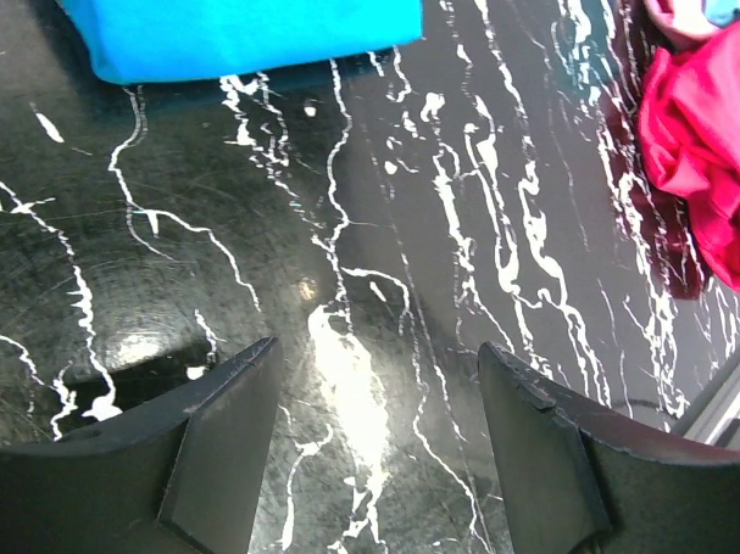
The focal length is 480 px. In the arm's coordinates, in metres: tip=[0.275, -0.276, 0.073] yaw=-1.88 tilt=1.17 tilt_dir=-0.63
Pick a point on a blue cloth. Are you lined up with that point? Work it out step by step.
Blue cloth: pixel (139, 42)
Where the gripper would land if lowered vertically: (291, 364)
Gap right in the picture ≈ -0.075 m
Gap up in the picture ≈ 0.096 m
Picture right, in the arm's axes = (cos(yaw), sin(yaw)) = (cos(-1.88), sin(-1.88)) = (-0.304, -0.953)
Picture up, in the arm's axes = (-sin(yaw), cos(yaw)) = (0.953, -0.304)
Move = gap right * picture right + gap up * picture up = -0.075 * (-0.304, -0.953) + 0.096 * (0.953, -0.304) = (0.114, 0.042) m
New position = tip + move = (0.275, -0.276) + (0.114, 0.042) = (0.389, -0.234) m
Length of the move = sqrt(0.114^2 + 0.042^2) = 0.121 m
Lined up (within 0.02 m)? 0.121 >= 0.02, so no
